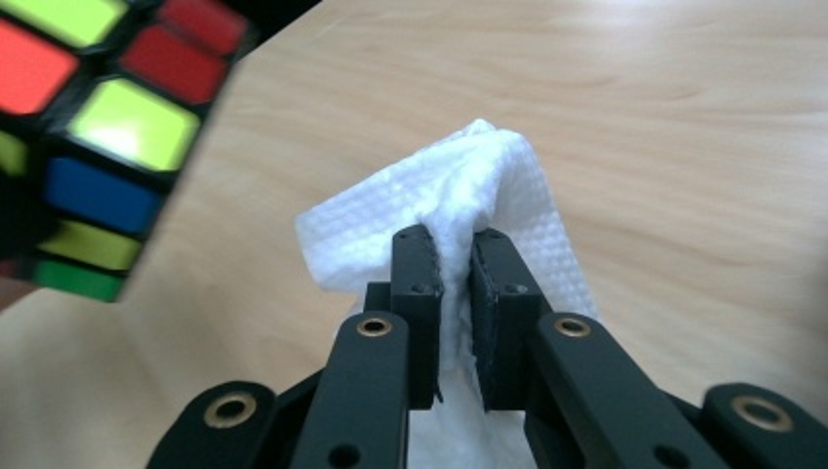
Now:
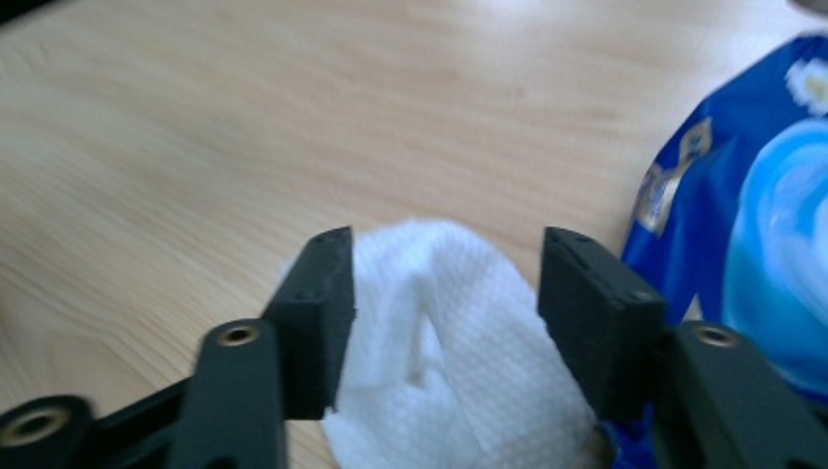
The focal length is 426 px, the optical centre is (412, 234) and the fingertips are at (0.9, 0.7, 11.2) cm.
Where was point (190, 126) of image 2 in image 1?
[354, 152]
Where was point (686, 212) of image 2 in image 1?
out of view
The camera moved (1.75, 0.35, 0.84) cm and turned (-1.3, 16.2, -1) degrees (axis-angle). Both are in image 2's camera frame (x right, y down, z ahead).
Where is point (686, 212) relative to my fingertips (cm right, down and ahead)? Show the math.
In image 1: out of view, so can't triangulate
Estimated depth ≈ 12.0 cm
Right of the camera = (x − centre x) × depth ÷ focal length = (686 − 412) × 12.0 ÷ 426 = 7.7 cm
Down from the camera = (y − centre y) × depth ÷ focal length = (212 − 234) × 12.0 ÷ 426 = -0.6 cm
From the fingertips = (right, down, depth) − fingertips = (7.7, -0.6, 12.0) − (0.9, 0.7, 11.2) = (6.8, -1.3, 0.8) cm
Would the fingertips close on that exact spot? no
